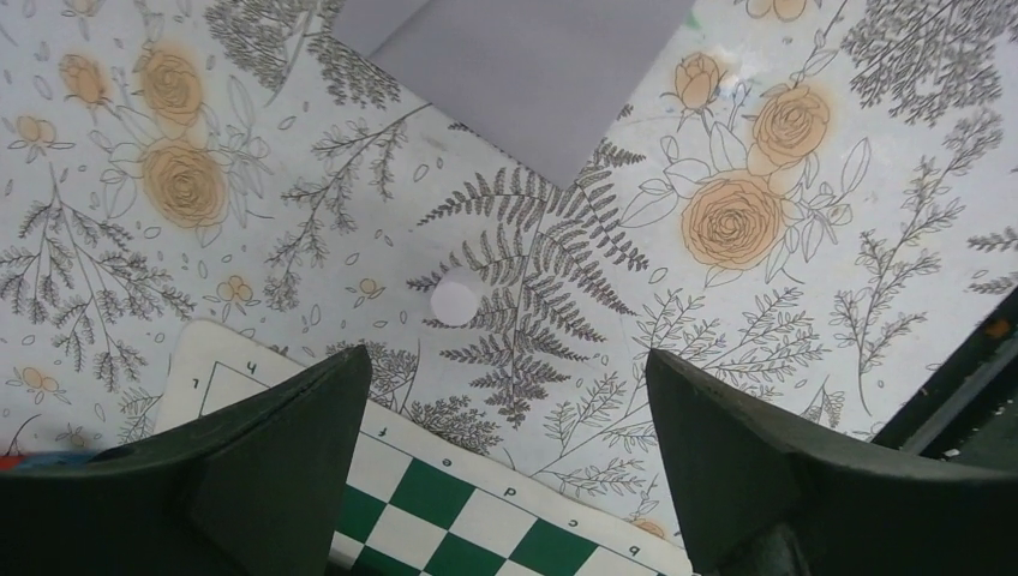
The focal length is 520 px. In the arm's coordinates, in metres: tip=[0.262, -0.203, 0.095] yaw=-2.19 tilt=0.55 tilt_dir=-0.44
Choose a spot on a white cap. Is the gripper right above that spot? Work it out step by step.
White cap: pixel (457, 291)
Where the gripper would land: (526, 276)
Offset right in the image ≈ -0.027 m
Offset up in the image ≈ -0.002 m
Image right, in the arm's axes = (cos(yaw), sin(yaw)) = (cos(-2.19), sin(-2.19)) = (-0.580, -0.814)
Image up, in the arm's axes = (-sin(yaw), cos(yaw)) = (0.814, -0.580)
Move = offset right × image right + offset up × image up = -0.027 × (-0.580, -0.814) + (-0.002) × (0.814, -0.580) = (0.014, 0.023) m
Goal = tip + move = (0.262, -0.203) + (0.014, 0.023) = (0.276, -0.180) m
Distance to move = √(0.014² + 0.023²) = 0.027 m
Lined up (within 0.02 m)? 0.027 ≥ 0.02, so no
